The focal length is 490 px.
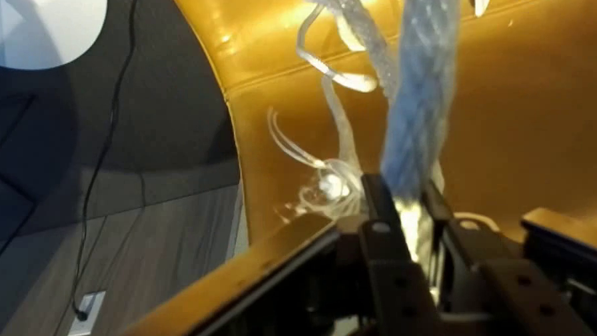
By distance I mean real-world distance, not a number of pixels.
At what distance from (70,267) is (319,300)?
6.034 feet

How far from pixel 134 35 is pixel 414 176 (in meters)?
1.332

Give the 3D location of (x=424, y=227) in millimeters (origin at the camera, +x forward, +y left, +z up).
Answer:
(143, -37, -17)

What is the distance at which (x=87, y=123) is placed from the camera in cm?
156.9

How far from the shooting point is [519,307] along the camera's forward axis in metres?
0.088

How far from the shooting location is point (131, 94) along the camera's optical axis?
1.474 m

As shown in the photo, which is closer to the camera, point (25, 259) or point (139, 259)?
point (139, 259)

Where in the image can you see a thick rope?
(426, 51)

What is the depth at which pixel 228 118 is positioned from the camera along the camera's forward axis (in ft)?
4.934

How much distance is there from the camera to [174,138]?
1.578 meters

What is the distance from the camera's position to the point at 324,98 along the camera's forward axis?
51.5 cm

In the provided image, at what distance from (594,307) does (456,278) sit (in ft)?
0.105

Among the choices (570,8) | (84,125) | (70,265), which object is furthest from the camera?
(70,265)

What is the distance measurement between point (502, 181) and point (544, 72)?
11.9 centimetres

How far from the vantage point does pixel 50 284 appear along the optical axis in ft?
5.660

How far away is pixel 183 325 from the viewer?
0.296ft

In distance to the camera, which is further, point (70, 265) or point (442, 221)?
point (70, 265)

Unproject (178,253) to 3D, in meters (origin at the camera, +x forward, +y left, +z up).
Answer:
(1.603, 0.388, -0.274)
